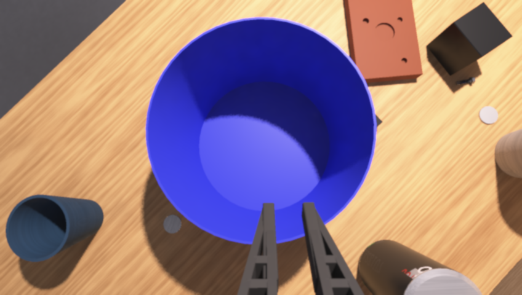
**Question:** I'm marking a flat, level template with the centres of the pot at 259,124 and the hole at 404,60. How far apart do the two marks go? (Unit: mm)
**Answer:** 201 mm

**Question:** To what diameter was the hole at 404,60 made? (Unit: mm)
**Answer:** 7 mm

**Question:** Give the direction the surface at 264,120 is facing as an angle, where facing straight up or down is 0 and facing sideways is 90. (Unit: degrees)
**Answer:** 0°

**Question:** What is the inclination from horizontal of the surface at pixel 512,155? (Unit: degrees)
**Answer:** 83°

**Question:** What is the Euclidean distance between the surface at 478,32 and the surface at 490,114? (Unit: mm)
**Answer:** 106 mm

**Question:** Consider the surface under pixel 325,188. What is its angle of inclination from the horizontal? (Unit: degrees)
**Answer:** 84°

